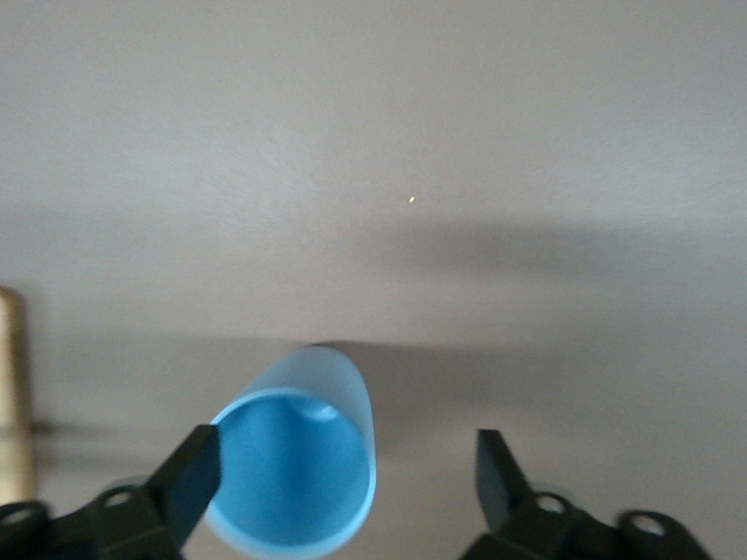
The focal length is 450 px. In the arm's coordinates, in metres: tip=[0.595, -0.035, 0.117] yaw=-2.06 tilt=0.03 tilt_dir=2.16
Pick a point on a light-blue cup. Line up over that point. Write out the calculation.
Light-blue cup: at (294, 496)
Going straight down, the gripper lands at: (354, 423)
Error right in the image ≈ -0.032 m
Error up in the image ≈ -0.048 m
Image right, in the arm's axes = (cos(yaw), sin(yaw)) = (cos(-2.06), sin(-2.06)) = (-0.470, -0.883)
Image up, in the arm's axes = (-sin(yaw), cos(yaw)) = (0.883, -0.470)
Move = error right × image right + error up × image up = -0.032 × (-0.470, -0.883) + (-0.048) × (0.883, -0.470) = (-0.027, 0.051) m
New position = tip + move = (0.595, -0.035) + (-0.027, 0.051) = (0.568, 0.016) m
Distance to move = √((-0.027)² + 0.051²) = 0.058 m
Lined up before the move (within 0.02 m)? 0.058 ≥ 0.02, so no
